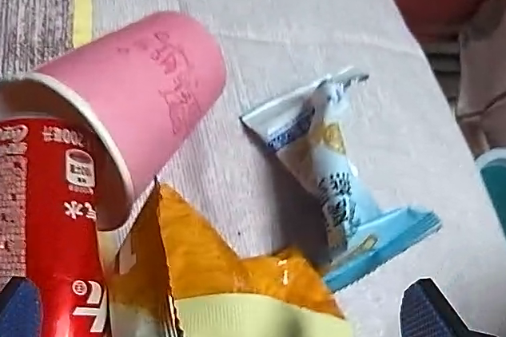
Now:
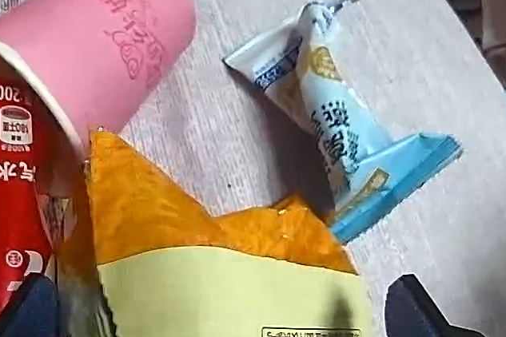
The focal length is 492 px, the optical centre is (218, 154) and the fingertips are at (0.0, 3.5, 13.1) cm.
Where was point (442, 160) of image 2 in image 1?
[423, 231]
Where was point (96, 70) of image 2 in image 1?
[146, 124]
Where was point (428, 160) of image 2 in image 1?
[410, 230]
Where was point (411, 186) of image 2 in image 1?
[394, 250]
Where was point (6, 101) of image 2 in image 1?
[72, 144]
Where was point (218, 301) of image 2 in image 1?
out of view
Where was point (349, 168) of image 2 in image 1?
[349, 231]
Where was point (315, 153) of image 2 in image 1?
[318, 214]
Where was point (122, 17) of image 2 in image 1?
[173, 78]
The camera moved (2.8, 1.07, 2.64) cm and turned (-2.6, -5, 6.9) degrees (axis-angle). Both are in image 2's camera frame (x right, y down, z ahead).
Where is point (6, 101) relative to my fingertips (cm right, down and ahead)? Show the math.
Same point in image 1: (72, 144)
Lens distortion: too large to triangulate
Estimated depth ≈ 13.8 cm
Right of the camera ≈ -6.4 cm
Down from the camera ≈ -1.6 cm
Offset = (right, down, depth) - fingertips = (-6.4, -1.6, 13.8) - (0.0, 3.5, 13.1) = (-6.4, -5.1, 0.7) cm
Between the fingers? no
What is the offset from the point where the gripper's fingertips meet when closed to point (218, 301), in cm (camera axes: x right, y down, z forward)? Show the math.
Same point in image 1: out of view, so can't triangulate
Estimated depth ≈ 9.7 cm
Right of the camera = (x - centre x) × depth / focal length = (218 - 218) × 9.7 / 492 = 0.0 cm
Down from the camera = (y - centre y) × depth / focal length = (301 - 154) × 9.7 / 492 = 2.9 cm
Offset = (right, down, depth) - fingertips = (0.0, 2.9, 9.7) - (0.0, 3.5, 13.1) = (0.0, -0.6, -3.4) cm
Between the fingers? maybe
